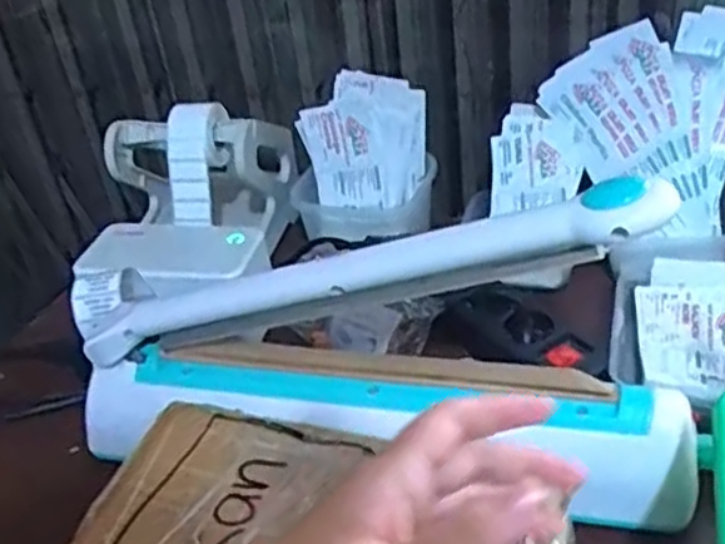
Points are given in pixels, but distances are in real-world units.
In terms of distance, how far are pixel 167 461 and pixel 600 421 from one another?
0.837ft

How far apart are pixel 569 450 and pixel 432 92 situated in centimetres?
51.8

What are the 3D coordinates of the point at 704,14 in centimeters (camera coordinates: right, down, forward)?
(28.7, -21.6, 69.3)

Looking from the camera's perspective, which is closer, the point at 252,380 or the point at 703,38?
the point at 252,380

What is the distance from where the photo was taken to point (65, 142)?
42.37 inches

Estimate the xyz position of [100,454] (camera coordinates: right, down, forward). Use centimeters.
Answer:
(-19.0, 13.3, 61.8)

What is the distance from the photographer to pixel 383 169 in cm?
74.4

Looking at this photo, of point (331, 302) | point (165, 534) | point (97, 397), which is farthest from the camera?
point (97, 397)

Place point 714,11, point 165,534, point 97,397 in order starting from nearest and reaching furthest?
point 165,534 < point 97,397 < point 714,11

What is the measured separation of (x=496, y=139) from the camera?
779mm

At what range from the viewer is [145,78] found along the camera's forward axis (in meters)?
0.986

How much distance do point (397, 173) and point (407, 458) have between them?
47.2cm

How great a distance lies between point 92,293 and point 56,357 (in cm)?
13.2

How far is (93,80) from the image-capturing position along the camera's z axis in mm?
1006

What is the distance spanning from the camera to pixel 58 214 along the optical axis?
4.016 ft

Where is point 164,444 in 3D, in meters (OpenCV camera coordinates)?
(-0.116, 0.101, 0.498)

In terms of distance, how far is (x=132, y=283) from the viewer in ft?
2.108

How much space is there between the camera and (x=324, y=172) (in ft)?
2.518

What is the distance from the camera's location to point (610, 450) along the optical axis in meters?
0.487

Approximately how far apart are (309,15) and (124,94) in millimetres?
284

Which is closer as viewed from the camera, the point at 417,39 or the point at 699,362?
the point at 699,362

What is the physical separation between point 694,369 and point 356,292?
0.271 m

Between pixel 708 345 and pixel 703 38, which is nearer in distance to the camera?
pixel 708 345
